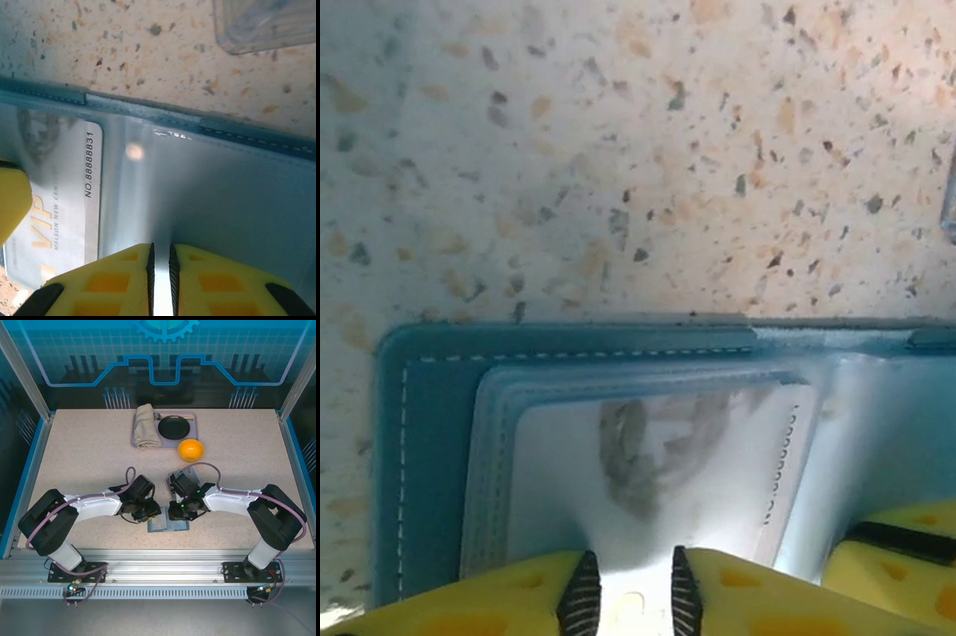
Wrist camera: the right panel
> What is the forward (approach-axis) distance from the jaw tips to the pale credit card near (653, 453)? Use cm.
Roughly 0.7 centimeters.
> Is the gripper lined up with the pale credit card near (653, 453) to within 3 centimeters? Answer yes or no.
yes
